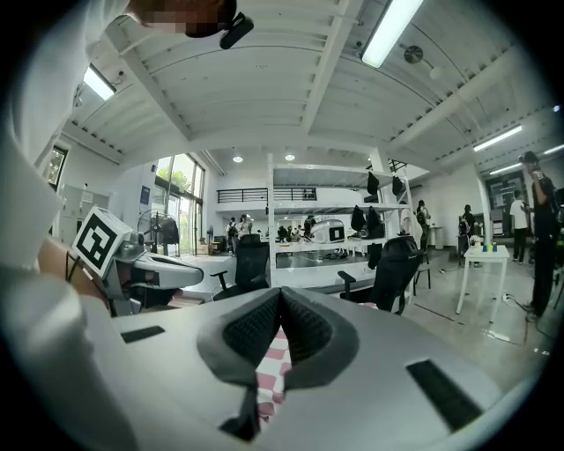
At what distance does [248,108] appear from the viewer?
147.3 centimetres

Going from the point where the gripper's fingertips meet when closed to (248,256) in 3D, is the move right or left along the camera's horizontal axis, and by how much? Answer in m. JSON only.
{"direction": "left", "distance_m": 0.421}

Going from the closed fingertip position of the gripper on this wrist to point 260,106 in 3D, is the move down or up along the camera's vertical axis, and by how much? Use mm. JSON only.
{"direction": "up", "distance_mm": 1637}

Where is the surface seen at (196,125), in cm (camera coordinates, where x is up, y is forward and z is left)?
(152.9, 159.5, 132.1)

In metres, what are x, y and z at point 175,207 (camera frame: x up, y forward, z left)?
(0.587, 4.167, 3.874)

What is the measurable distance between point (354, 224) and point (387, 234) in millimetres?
1220

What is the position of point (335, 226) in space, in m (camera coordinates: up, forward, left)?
(-0.038, 1.389, -0.593)

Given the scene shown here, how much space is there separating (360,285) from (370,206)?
3.533ft

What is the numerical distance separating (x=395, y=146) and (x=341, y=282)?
275.2 cm

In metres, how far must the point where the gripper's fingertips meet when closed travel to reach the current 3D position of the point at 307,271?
1.634

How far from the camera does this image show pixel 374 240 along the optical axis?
132.2 centimetres

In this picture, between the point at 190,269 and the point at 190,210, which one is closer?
the point at 190,269

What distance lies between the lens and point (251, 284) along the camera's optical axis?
1566 mm

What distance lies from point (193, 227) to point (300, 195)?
568.6 centimetres

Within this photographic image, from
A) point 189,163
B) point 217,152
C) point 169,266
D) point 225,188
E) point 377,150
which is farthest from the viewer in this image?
point 225,188

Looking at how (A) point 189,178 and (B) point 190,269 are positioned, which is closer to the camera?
(B) point 190,269

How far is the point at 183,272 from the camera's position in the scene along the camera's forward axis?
0.167 metres

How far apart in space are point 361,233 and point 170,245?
542.2 centimetres

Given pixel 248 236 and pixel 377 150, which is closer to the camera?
pixel 248 236

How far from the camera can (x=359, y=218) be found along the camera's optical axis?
4.119 feet

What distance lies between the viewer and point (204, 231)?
19.016 feet

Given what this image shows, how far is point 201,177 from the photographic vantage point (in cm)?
594.6

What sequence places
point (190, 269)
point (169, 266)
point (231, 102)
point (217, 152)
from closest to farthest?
1. point (169, 266)
2. point (190, 269)
3. point (231, 102)
4. point (217, 152)

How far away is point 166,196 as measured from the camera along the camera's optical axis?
11.904 ft

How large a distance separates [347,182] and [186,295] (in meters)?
2.967

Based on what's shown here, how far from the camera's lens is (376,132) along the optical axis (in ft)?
6.031

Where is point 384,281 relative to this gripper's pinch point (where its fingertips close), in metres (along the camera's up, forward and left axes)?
(-0.371, 0.674, -0.762)
